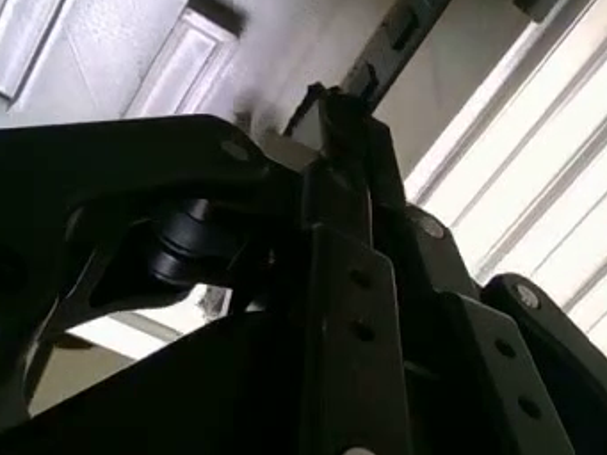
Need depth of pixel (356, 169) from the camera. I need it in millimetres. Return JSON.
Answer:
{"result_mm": 129}
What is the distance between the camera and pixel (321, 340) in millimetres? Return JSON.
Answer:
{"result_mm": 78}
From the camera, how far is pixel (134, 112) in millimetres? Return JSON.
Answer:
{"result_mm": 208}
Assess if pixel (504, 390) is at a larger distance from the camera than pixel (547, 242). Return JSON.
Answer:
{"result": false}
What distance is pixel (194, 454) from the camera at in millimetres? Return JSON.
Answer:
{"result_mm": 70}
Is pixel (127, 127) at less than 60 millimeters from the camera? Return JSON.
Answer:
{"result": false}
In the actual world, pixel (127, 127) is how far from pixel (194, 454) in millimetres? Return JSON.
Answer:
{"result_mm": 51}
